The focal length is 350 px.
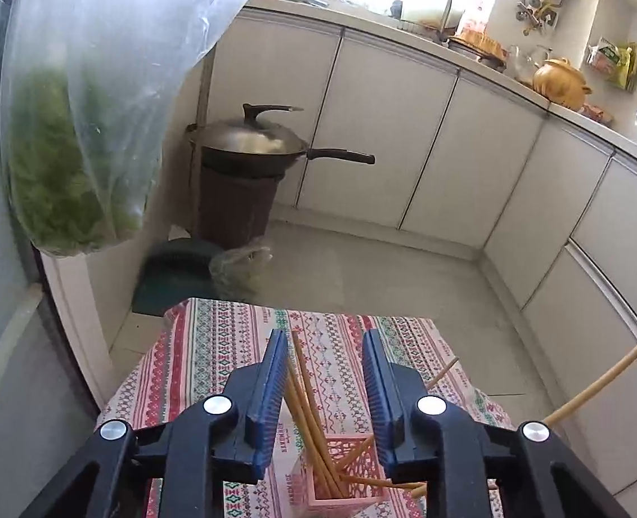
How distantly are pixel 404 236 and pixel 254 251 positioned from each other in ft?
2.405

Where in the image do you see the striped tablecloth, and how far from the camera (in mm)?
(214, 355), 467 mm

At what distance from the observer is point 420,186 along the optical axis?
1.203 metres

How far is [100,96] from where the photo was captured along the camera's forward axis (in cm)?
10.3

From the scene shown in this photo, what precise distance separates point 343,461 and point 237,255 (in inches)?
22.70

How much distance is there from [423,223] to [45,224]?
1296 mm

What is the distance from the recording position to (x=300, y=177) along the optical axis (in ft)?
3.865

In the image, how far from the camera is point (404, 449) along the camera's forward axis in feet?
0.218

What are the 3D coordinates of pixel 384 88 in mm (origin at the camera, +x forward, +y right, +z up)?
(995, 207, 540)

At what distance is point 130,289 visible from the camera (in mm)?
788

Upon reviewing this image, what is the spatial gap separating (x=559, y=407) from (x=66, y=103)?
1.211 metres

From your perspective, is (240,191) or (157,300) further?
(240,191)

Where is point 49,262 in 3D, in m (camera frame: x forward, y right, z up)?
(0.247, -0.247, -0.004)

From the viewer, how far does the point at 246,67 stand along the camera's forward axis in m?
0.941

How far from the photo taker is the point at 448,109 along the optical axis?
102.9cm

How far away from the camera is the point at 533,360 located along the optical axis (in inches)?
38.73

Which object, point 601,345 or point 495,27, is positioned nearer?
point 601,345

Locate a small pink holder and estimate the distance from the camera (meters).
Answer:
[345, 479], 0.304 meters

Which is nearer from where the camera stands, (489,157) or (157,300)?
(157,300)
